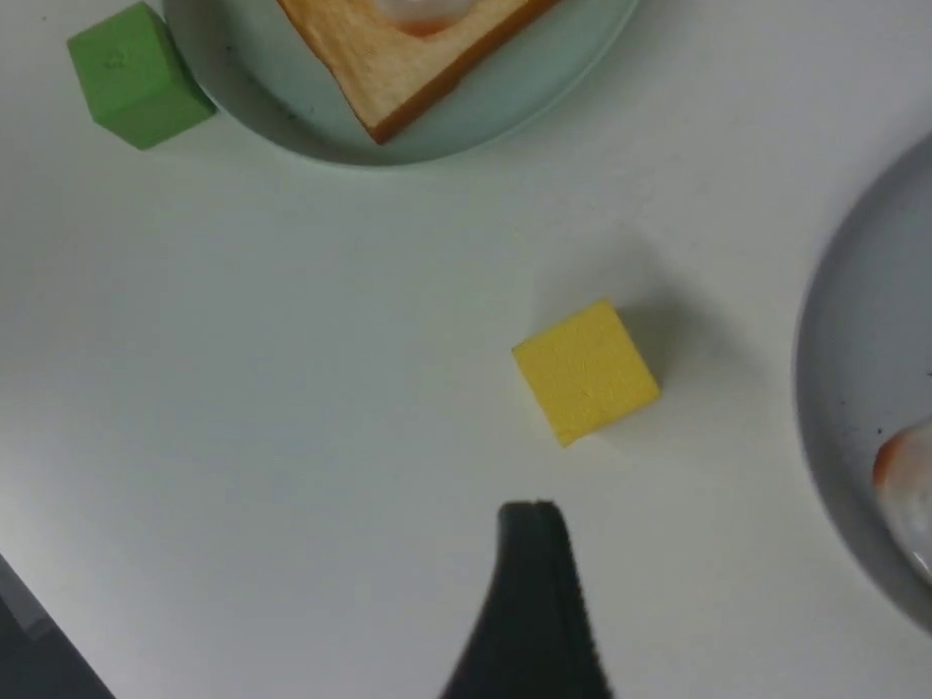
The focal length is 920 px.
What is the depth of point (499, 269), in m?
0.332
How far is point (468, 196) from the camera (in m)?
0.338
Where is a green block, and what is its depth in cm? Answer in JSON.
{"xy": [148, 102], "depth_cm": 34.0}
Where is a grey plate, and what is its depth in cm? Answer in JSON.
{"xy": [912, 324], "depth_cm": 29.4}
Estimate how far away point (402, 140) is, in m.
0.341
